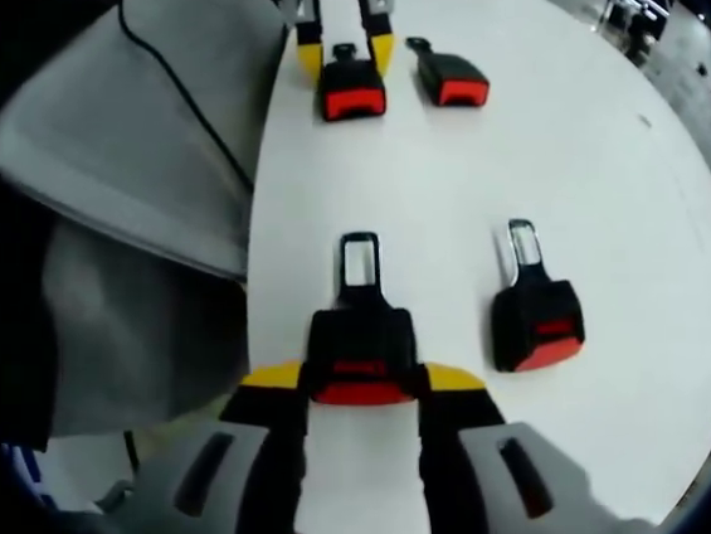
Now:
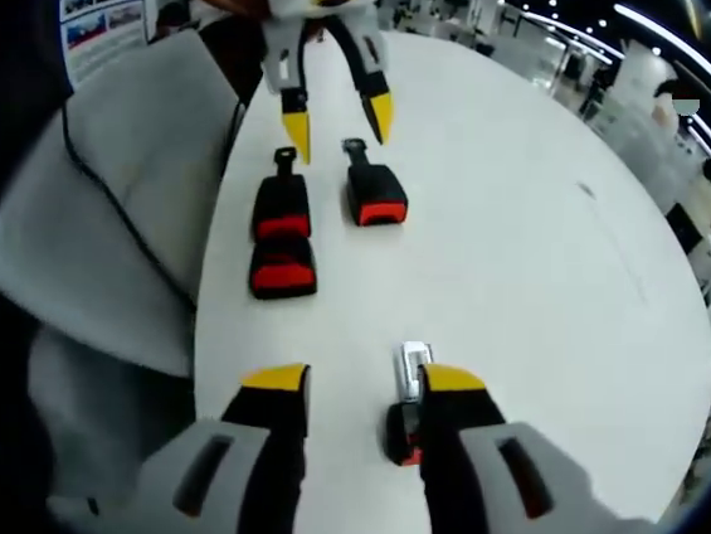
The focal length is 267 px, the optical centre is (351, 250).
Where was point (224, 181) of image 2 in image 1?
[280, 76]
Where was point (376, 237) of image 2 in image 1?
[457, 117]
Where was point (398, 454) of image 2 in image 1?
[508, 356]
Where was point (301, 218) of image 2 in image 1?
[375, 92]
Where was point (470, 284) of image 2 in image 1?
[557, 173]
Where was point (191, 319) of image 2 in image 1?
[246, 208]
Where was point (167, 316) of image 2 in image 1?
[218, 203]
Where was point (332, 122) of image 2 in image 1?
hidden
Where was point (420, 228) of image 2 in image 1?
[501, 115]
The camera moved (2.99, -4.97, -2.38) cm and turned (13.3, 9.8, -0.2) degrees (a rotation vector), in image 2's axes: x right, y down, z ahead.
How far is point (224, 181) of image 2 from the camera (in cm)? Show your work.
Same point in image 1: (280, 76)
Lens distortion: too large to triangulate
Depth ≈ 28.1 cm
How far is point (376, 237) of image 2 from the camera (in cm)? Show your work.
Same point in image 1: (457, 117)
Lens distortion: too large to triangulate
Depth ≈ 24.6 cm
